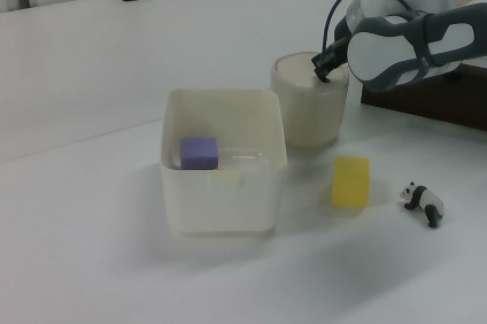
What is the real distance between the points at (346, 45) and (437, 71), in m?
0.189
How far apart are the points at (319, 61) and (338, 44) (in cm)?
4.6
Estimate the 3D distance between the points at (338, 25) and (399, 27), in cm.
25.2
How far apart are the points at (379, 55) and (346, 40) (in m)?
0.204
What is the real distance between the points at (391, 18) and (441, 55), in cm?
12.6
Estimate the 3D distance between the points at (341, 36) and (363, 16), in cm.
7.7
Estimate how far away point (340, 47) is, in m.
1.121
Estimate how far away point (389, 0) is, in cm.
98.8
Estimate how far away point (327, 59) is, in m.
1.145
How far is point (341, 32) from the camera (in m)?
1.107
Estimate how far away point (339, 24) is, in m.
1.119
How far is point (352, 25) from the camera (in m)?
1.069
